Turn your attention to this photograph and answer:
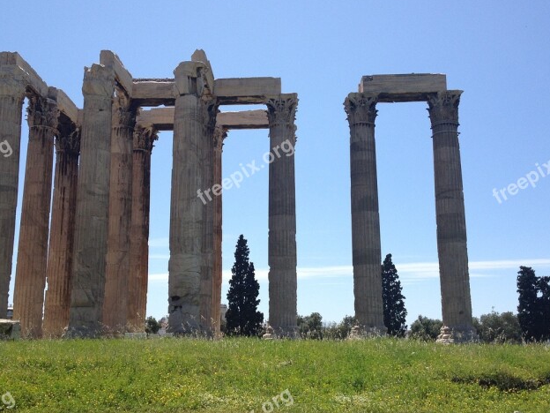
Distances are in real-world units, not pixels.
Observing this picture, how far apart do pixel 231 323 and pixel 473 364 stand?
113 ft

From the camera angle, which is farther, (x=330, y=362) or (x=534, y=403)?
(x=330, y=362)

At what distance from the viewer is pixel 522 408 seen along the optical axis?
15.2 m

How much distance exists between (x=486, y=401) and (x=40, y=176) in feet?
94.0

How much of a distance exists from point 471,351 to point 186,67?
1917 cm

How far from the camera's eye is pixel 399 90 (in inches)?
1466

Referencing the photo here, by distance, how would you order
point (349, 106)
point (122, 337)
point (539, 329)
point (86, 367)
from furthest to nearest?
1. point (539, 329)
2. point (349, 106)
3. point (122, 337)
4. point (86, 367)

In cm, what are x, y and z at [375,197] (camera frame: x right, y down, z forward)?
(576, -53, 3604)

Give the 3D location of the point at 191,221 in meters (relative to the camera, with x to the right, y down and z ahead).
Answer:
(-4.07, 0.75, 30.71)

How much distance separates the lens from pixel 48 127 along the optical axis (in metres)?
36.6

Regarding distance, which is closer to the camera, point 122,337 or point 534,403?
point 534,403

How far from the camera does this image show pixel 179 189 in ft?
102

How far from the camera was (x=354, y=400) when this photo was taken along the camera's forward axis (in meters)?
15.4

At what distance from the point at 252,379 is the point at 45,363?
6.11 meters

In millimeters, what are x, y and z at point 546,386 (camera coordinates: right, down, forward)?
(7363, 4857, 17177)

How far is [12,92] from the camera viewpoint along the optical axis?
31.9 meters

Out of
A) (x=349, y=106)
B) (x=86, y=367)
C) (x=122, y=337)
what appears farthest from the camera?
(x=349, y=106)

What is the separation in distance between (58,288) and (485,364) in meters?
27.6

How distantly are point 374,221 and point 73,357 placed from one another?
20.5 m

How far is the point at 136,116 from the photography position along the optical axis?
38669mm

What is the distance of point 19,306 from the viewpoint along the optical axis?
111 feet

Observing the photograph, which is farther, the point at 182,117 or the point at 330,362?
the point at 182,117

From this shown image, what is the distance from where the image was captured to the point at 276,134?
3648cm
